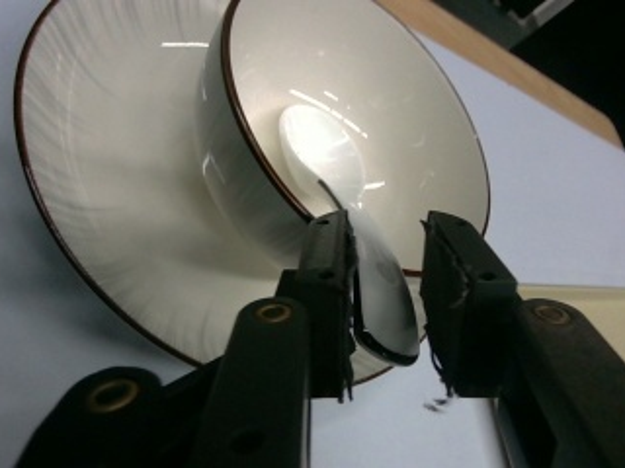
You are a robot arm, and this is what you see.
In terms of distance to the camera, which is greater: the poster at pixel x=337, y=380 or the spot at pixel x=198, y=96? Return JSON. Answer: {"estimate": null}
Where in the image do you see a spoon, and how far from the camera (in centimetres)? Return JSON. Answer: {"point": [377, 293], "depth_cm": 8.3}
